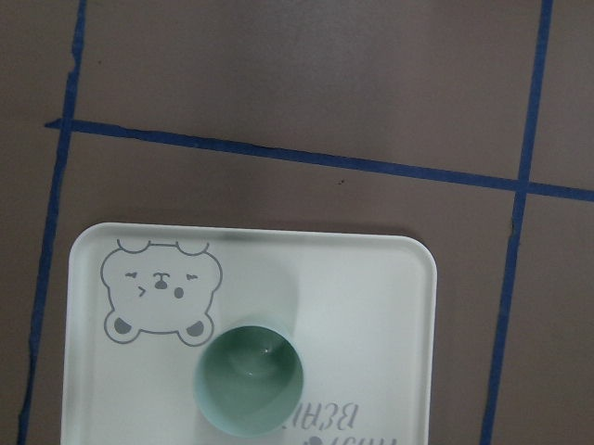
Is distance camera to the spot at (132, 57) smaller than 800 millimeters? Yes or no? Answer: Yes.
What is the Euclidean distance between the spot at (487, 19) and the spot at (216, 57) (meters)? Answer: It's about 0.241 meters.
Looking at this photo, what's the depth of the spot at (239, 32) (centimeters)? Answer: It's 37.2 centimeters away.
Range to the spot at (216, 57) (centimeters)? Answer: Around 37.1 centimeters.
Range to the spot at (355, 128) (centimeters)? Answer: Somewhere near 37.4 centimeters.
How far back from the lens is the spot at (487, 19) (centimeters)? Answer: 37.8 centimeters or so.
